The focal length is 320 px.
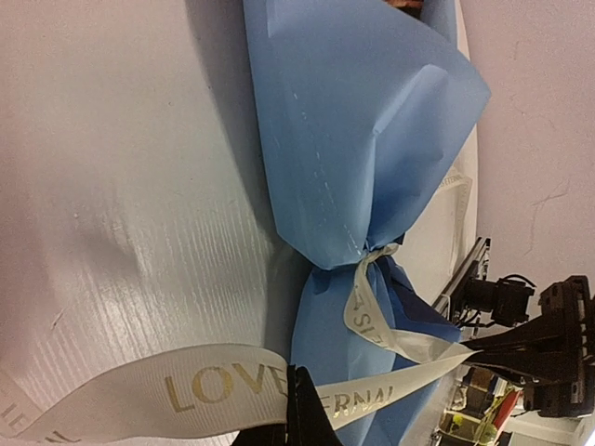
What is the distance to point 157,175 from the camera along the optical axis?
5.52 inches

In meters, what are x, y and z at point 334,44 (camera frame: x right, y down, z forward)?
(0.018, -0.069, 0.113)

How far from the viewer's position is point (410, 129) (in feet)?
0.43

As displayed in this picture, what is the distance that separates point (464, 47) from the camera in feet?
1.74

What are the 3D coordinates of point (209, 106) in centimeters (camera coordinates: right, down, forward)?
(-4.2, -5.8, 15.5)

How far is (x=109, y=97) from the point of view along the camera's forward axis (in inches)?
4.63

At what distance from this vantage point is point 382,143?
135 millimetres

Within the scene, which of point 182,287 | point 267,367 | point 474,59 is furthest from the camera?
point 474,59

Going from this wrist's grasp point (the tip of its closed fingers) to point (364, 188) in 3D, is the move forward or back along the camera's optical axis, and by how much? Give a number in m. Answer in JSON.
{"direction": "forward", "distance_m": 0.042}

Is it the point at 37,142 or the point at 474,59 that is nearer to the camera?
the point at 37,142

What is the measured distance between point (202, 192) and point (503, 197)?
70.6cm

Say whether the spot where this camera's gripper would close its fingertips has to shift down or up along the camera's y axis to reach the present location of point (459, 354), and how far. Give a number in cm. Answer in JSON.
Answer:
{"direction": "down", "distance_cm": 3.8}

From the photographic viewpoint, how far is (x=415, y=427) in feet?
1.67

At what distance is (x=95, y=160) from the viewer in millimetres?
118

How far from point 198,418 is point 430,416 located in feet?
2.48

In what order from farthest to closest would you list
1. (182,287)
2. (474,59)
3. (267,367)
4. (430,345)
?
(474,59)
(430,345)
(182,287)
(267,367)

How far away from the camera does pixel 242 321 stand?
186 millimetres

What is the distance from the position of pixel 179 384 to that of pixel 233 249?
0.333 feet

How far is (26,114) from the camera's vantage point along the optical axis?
93 mm

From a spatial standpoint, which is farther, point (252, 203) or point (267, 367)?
point (252, 203)

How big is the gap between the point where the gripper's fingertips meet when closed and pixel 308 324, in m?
0.10

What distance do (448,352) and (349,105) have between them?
0.541 ft

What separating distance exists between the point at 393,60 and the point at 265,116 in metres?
0.07

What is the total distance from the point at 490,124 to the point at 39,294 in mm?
779

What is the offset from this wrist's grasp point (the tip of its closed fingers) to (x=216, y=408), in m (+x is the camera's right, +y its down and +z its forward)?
(-0.021, 0.001, -0.018)

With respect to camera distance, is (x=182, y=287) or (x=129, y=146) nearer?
(x=129, y=146)

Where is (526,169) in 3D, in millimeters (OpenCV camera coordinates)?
(526, -106, 561)
